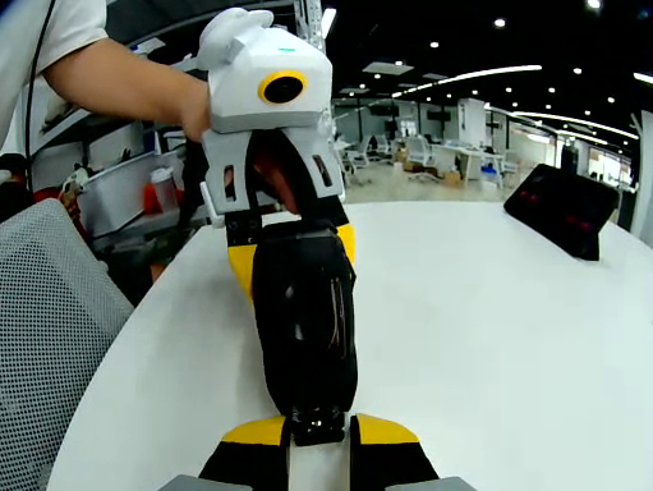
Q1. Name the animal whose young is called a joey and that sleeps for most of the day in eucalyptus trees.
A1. The koala

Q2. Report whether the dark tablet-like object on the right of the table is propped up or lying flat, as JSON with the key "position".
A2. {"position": "propped up"}

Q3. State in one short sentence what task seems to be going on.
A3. Someone is holding a white and black gripper-like device over a white table, perhaps to set it up or test it.

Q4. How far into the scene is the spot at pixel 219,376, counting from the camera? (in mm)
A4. 152

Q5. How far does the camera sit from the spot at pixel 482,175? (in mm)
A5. 3724

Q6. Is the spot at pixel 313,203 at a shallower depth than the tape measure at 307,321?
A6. no

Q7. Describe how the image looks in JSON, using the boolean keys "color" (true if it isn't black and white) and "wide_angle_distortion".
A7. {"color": true, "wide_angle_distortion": true}

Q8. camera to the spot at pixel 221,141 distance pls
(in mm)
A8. 158

